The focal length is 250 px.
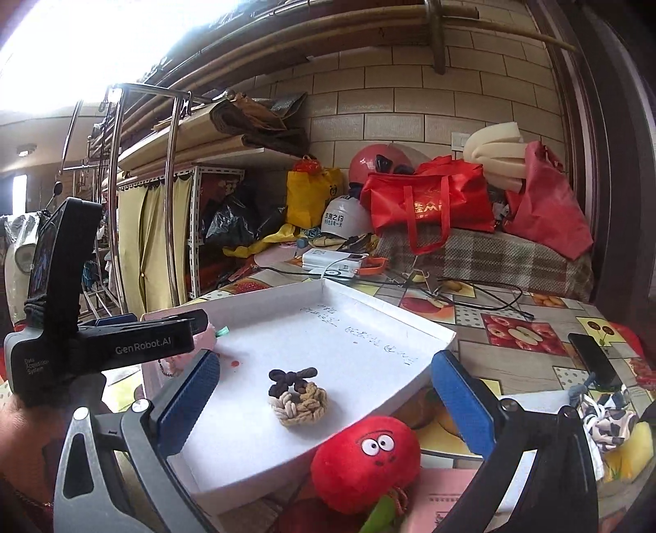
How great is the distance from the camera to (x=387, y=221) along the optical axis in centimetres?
71.0

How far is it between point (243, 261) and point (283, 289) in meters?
0.82

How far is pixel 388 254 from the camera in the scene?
0.76 metres

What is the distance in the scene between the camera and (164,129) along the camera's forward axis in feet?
2.48

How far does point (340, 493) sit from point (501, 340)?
1.128 ft

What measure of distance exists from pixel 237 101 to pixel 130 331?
2.969ft

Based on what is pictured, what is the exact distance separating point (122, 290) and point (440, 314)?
35.31 inches

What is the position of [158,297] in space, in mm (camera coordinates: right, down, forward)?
(-900, 107, 1158)

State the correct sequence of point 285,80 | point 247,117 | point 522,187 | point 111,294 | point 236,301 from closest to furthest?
1. point 236,301
2. point 522,187
3. point 247,117
4. point 285,80
5. point 111,294

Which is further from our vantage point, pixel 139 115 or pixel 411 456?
pixel 139 115

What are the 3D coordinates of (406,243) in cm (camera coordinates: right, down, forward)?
(23.9, -10.1, 71.7)

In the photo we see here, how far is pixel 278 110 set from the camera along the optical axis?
0.95 meters

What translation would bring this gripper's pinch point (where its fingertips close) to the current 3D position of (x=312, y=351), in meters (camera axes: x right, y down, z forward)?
(-0.016, 0.050, 0.164)

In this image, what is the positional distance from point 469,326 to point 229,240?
0.92 m

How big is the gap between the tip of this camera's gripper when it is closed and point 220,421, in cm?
13.1

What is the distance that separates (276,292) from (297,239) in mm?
580

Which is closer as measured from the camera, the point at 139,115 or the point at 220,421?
the point at 220,421

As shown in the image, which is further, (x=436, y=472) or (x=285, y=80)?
(x=285, y=80)

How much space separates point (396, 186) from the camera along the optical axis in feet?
2.32

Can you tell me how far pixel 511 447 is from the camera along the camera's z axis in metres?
0.04

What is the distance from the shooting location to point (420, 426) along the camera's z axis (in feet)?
0.60

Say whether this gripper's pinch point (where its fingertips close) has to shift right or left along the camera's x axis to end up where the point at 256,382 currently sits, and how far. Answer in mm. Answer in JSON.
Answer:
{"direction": "left", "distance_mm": 69}

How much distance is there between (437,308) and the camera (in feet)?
1.40

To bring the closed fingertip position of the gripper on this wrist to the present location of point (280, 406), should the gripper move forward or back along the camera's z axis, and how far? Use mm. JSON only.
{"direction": "forward", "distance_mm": 51}

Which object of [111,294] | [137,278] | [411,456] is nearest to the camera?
[411,456]

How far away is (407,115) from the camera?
0.89 metres

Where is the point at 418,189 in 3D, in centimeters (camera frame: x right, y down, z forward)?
(27.6, -26.2, 67.8)
